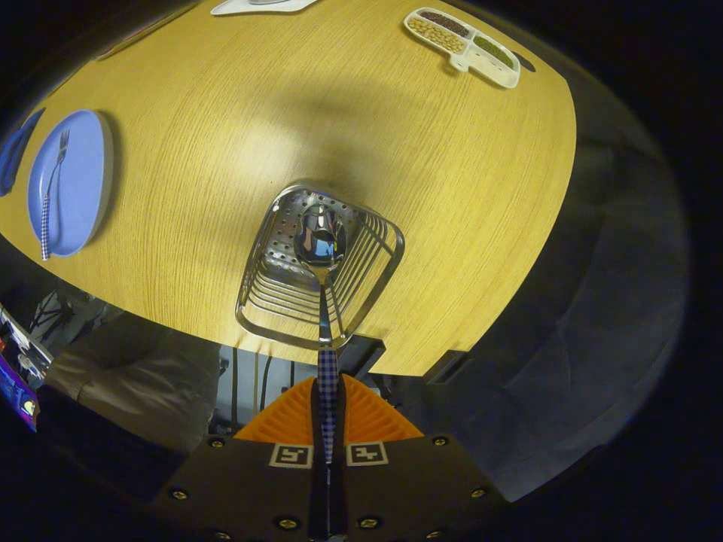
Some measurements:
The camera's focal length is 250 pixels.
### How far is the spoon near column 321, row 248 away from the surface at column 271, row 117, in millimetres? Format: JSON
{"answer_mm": 145}

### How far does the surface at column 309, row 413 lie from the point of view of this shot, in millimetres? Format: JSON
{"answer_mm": 90}

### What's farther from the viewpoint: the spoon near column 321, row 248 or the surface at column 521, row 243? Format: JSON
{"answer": "surface at column 521, row 243"}

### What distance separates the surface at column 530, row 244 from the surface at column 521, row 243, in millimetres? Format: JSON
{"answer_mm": 22}

